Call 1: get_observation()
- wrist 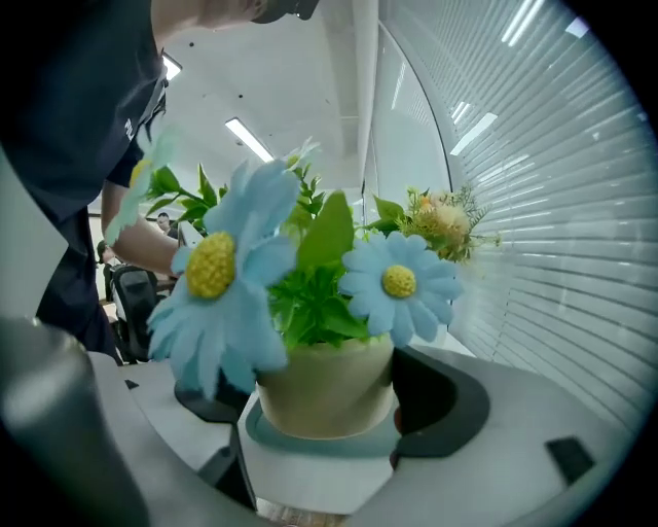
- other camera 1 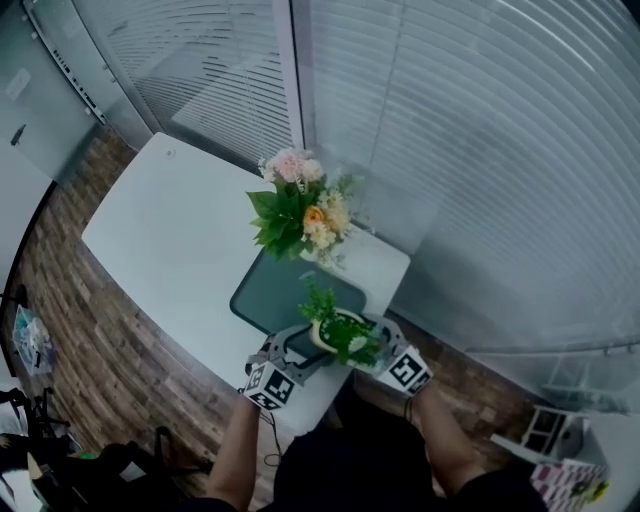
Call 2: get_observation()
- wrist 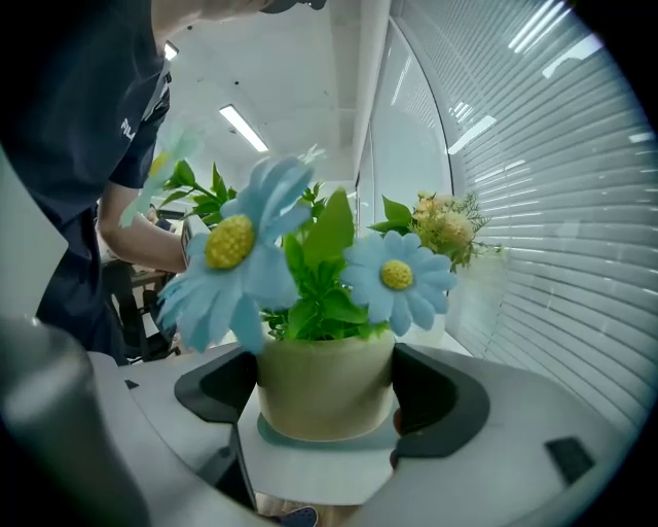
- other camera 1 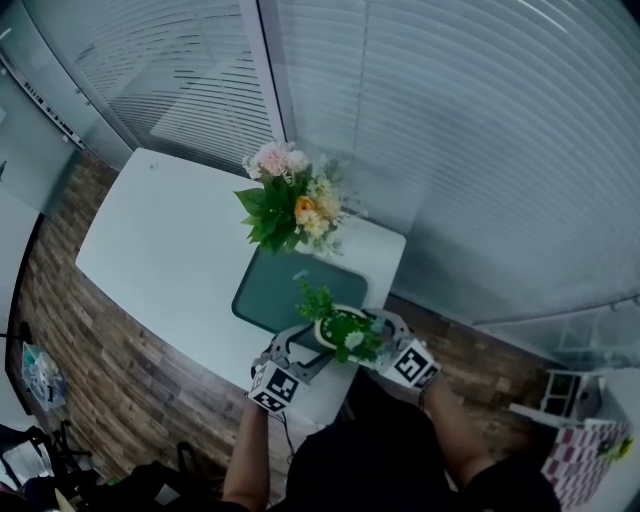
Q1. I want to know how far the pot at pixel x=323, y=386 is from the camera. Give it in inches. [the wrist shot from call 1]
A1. 3.2 inches

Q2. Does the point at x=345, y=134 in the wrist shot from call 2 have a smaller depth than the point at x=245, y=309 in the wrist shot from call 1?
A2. no

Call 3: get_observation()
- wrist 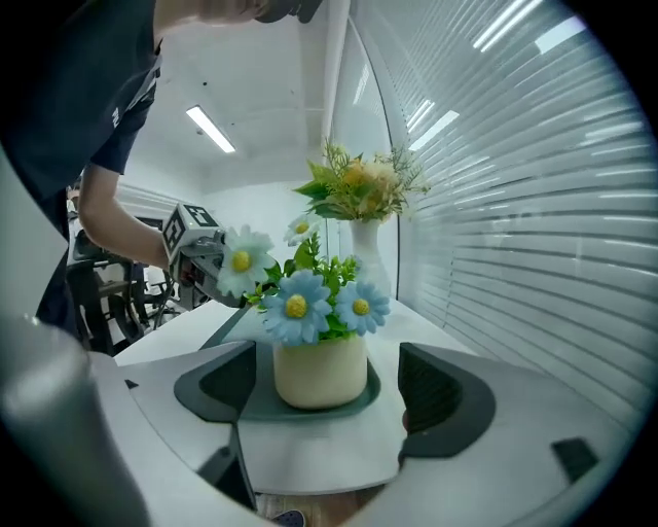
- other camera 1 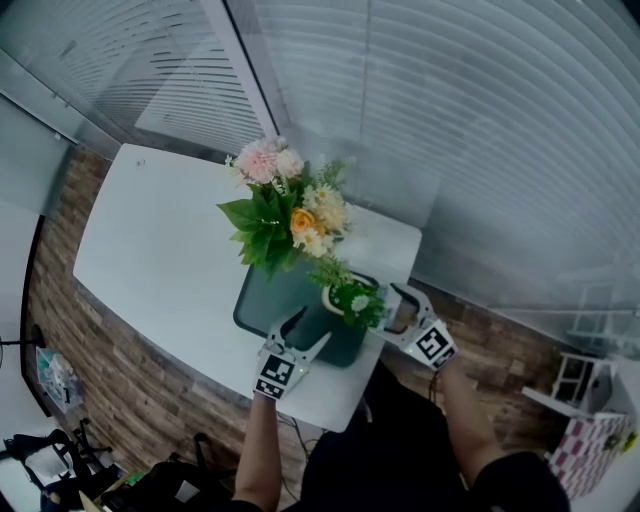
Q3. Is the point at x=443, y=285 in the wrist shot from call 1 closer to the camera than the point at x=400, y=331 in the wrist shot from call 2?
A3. no

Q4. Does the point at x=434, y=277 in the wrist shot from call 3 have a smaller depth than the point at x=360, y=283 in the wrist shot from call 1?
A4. no

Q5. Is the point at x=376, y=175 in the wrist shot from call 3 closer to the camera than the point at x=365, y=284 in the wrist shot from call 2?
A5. no

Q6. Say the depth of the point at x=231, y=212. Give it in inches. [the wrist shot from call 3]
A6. 104.6 inches

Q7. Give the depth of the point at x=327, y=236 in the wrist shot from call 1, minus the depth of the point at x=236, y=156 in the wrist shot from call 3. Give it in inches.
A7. -91.3 inches

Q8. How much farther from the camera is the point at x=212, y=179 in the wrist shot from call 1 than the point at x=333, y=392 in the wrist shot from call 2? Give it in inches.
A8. 98.1 inches

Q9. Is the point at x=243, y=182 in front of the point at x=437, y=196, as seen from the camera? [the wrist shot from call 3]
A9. no

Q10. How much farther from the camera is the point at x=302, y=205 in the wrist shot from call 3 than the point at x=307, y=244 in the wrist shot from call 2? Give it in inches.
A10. 106.4 inches

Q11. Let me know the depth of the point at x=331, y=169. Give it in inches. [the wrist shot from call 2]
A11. 105.5 inches

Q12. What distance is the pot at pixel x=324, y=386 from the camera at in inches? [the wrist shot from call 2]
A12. 2.8 inches

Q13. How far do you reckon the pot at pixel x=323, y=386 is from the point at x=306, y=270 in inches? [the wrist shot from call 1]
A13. 2.9 inches

